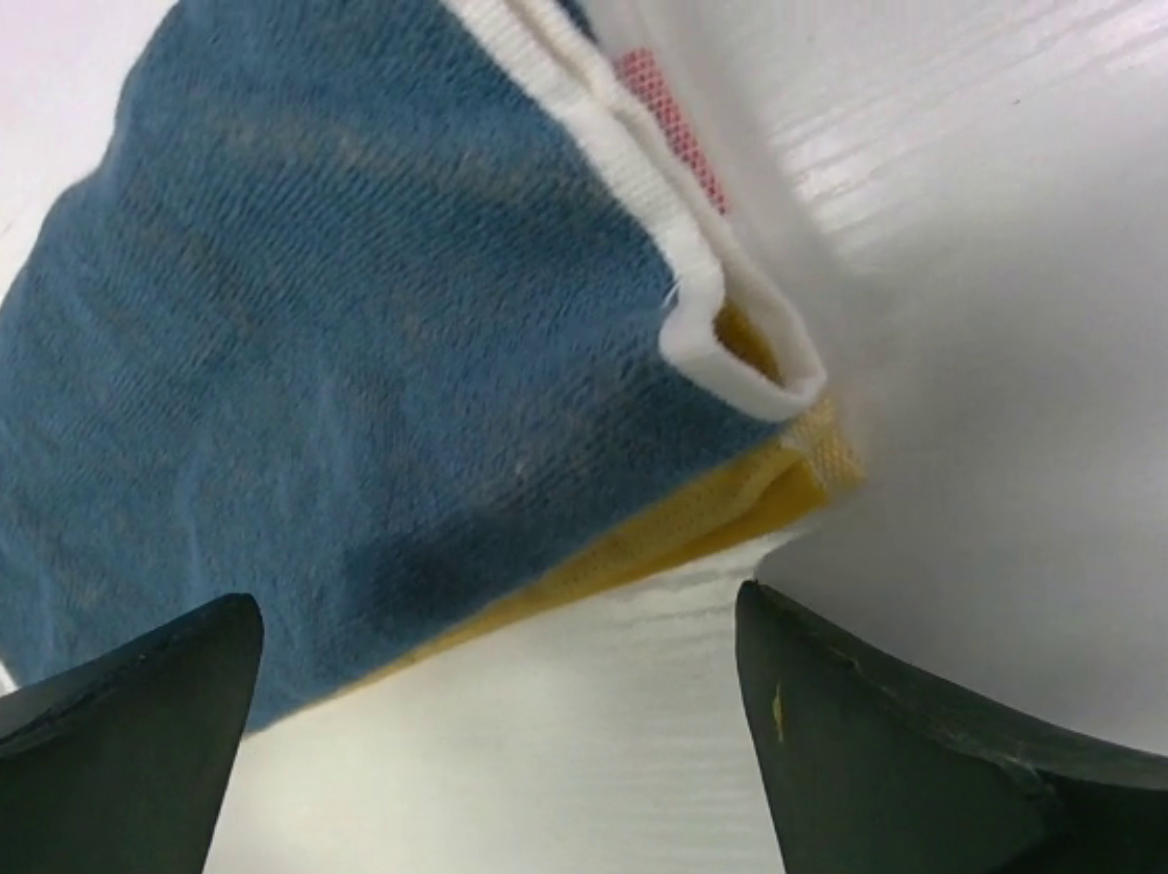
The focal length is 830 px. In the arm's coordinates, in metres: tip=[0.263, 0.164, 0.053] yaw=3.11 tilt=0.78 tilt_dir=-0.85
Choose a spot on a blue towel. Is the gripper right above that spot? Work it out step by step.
Blue towel: pixel (357, 342)
Spot straight below the gripper: (503, 607)
Offset right in the image ≈ -0.029 m
Offset up in the image ≈ 0.046 m
Image right, in the arm's axes = (cos(yaw), sin(yaw)) = (cos(3.11), sin(3.11)) = (-1.000, 0.032)
Image up, in the arm's axes = (-sin(yaw), cos(yaw)) = (-0.032, -1.000)
Move = offset right * image right + offset up * image up = -0.029 * (-1.000, 0.032) + 0.046 * (-0.032, -1.000) = (0.028, -0.047) m
Target = tip + move = (0.263, 0.164) + (0.028, -0.047) = (0.291, 0.117) m
Length of the move = sqrt(0.028^2 + (-0.047)^2) = 0.055 m
Lined up (within 0.02 m)? 0.055 >= 0.02, so no
